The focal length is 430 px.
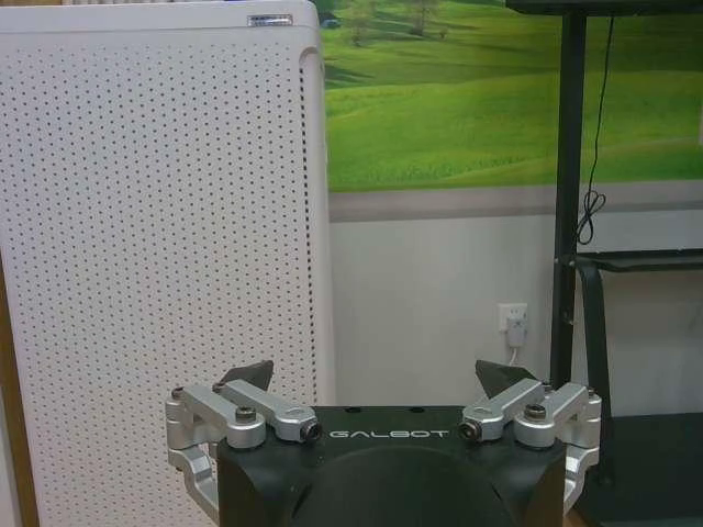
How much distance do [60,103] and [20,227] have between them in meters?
0.217

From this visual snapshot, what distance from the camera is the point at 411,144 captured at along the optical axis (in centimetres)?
121.2

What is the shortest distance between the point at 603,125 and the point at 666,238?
381 mm

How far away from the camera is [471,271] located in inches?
49.81

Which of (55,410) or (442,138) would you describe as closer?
(55,410)

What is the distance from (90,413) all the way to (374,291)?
76.0cm

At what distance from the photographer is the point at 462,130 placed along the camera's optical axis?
1206mm

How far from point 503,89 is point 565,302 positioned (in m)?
0.605

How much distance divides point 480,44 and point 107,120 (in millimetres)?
962

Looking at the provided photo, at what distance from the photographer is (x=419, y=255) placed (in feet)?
4.130

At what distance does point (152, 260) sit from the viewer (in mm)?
725

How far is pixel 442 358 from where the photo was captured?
1.304 metres

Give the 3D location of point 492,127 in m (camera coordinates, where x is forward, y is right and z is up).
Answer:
(1.205, 0.387, 0.398)

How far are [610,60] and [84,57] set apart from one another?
126.1 cm

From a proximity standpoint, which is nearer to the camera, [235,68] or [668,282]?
[235,68]

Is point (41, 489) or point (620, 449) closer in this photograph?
point (41, 489)

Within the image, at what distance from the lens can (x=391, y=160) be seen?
4.001 feet

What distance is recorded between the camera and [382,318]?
4.225ft

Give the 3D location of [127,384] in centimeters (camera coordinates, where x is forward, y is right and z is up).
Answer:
(75.7, -39.9, -20.3)

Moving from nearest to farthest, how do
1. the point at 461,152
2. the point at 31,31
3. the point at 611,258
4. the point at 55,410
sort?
the point at 31,31 < the point at 55,410 < the point at 611,258 < the point at 461,152

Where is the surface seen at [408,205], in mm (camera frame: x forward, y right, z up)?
(1238, 154, 183)

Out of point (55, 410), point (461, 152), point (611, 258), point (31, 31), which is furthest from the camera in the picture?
point (461, 152)

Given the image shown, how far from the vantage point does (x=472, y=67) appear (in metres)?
1.182
